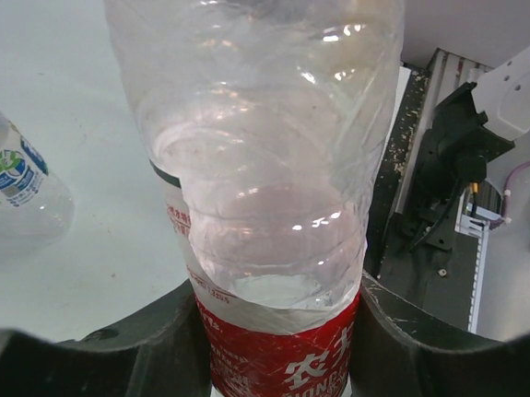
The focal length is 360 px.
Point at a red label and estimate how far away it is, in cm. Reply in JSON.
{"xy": [283, 381], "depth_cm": 9.8}
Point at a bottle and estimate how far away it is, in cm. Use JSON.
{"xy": [31, 204], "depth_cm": 36.1}
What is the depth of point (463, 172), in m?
0.404
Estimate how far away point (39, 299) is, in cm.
38.9
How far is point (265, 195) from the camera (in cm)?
7.1
